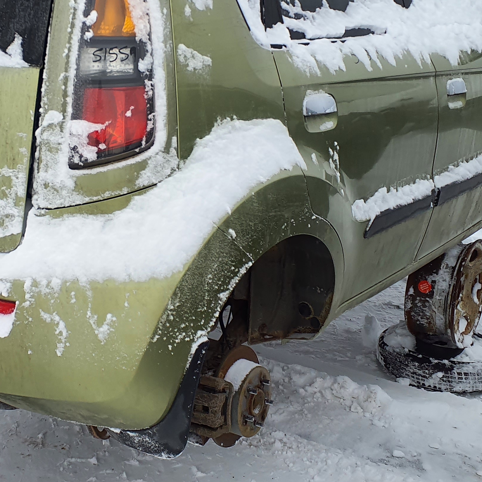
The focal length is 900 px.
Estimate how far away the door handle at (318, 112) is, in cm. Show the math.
Edge pixels: (320, 92), (320, 132)
Real span ≈ 9.9 cm
Apparent span = 132 - 92 = 40 px
Depth = focal length · real span / apparent span = 900 · 9.9 / 40 = 222.8 cm
